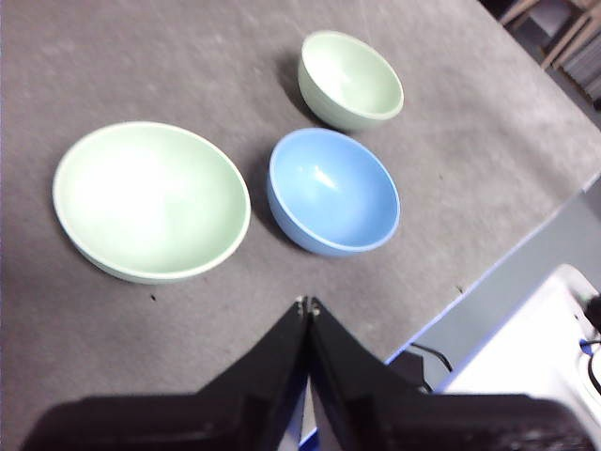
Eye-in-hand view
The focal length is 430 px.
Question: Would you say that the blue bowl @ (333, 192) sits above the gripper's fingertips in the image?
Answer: yes

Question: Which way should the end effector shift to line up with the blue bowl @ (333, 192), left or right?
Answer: right

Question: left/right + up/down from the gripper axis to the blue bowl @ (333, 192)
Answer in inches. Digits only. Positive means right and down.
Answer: 1.1, 2.2

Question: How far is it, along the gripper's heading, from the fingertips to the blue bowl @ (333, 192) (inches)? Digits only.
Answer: 13.1

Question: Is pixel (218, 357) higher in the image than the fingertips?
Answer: no

